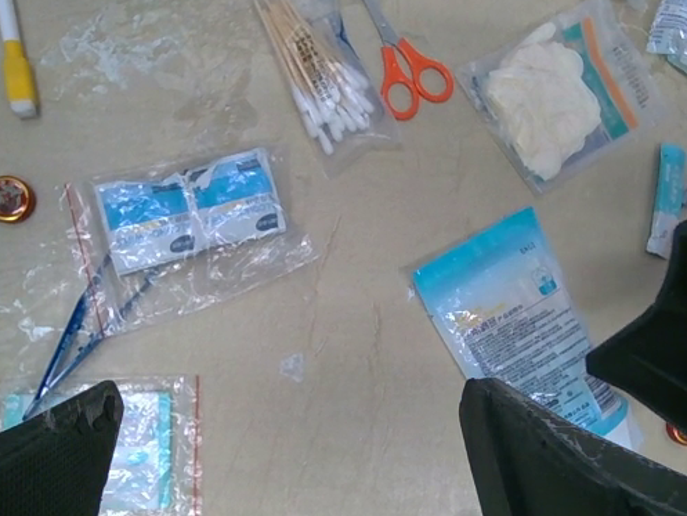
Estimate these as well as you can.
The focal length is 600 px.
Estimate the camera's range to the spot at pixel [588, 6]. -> Roughly 408 millimeters.
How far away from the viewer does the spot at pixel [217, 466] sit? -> Roughly 337 millimeters.
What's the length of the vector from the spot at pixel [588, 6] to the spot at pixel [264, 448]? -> Roughly 356 millimeters.
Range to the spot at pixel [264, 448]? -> Roughly 343 millimeters.
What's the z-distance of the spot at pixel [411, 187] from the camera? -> Roughly 375 millimeters.
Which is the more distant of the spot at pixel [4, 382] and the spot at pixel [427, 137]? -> The spot at pixel [427, 137].
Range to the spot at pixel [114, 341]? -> Roughly 333 millimeters.
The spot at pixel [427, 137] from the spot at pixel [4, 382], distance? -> Roughly 286 millimeters.
